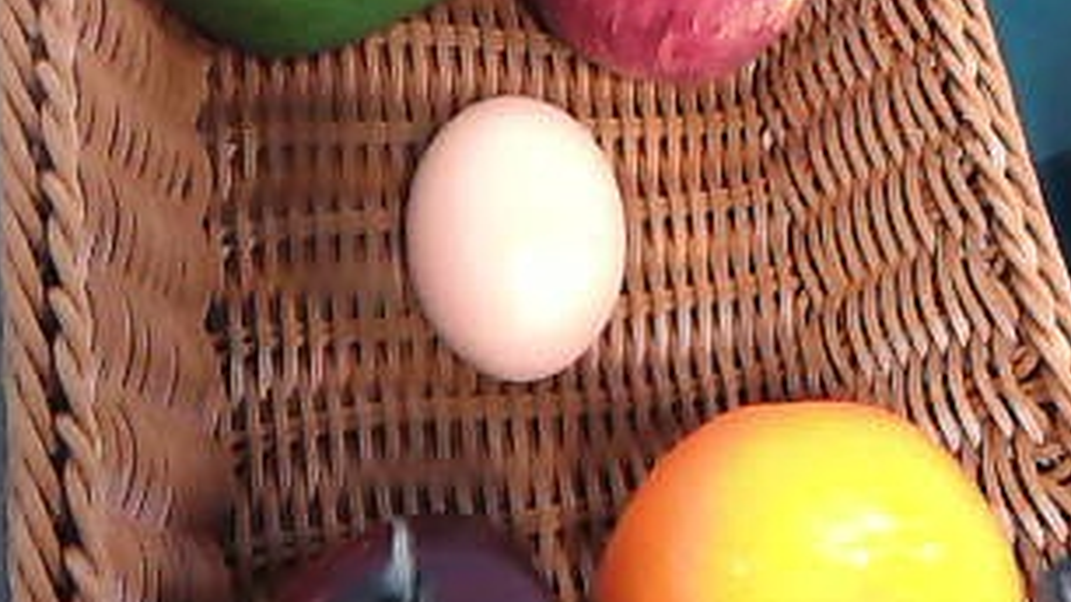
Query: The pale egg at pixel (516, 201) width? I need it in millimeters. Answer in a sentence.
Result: Measured across, the pale egg at pixel (516, 201) comes to 43 mm.
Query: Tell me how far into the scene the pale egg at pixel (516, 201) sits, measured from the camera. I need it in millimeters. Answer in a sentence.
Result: Measured from the camera, the pale egg at pixel (516, 201) is 312 mm away.
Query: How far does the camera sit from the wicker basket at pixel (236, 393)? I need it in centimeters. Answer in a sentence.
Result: From the viewpoint of this photo, the wicker basket at pixel (236, 393) is 31.6 cm away.
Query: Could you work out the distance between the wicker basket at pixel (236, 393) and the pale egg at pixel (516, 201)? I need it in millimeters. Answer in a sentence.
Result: Between the wicker basket at pixel (236, 393) and the pale egg at pixel (516, 201), the distance is 68 mm.
